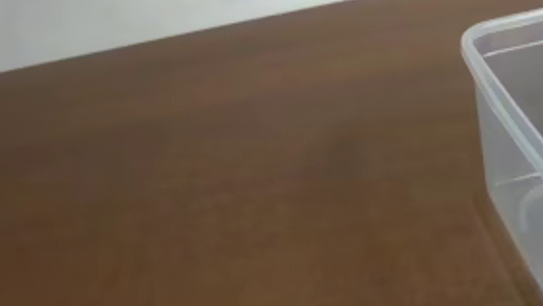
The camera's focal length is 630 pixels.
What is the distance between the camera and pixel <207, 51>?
Pixel <207, 51> appears at a camera distance of 22.5 inches.

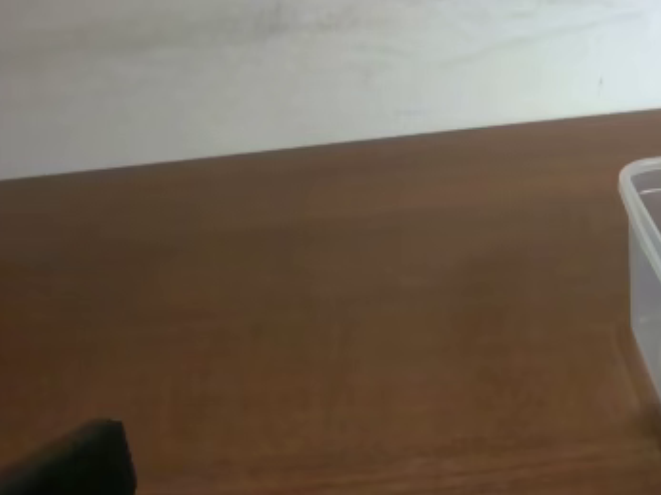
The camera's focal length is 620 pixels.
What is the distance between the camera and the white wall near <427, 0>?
The white wall near <427, 0> appears at a camera distance of 21.3 inches.

